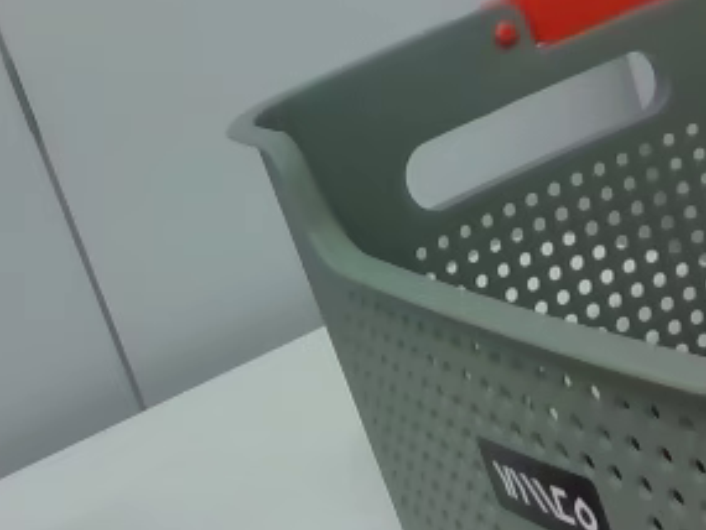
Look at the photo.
Prompt: I want to know how far point (50,149) is from point (689,402). Use inches. Roughly is fine. Just the number.
Response: 23

Prompt: Depth reading at point (677,491)? Use inches. Roughly is fine. Just the number.
Response: 13

Prompt: dist point (177,513) to point (677,491)? Use inches. Roughly is fine. Just the number.
Response: 16

Prompt: Which one's nearer, point (50,149) or point (177,513)?
Response: point (177,513)

Prompt: I'm trying to tell which is farther from the camera, point (689,402) or point (244,258).
Response: point (244,258)

Prompt: Compute the depth of point (469,23) in camera coordinates. Use inches. Roughly is fine. Just the number.
Response: 22

Prompt: What distance is point (221,80) from the camera at? Use inches. Roughly is fine. Just the number.
Response: 35

Prompt: From point (244,258), how far is point (469,23)? Use inches. Roughly is fine. Just the number.
Response: 14

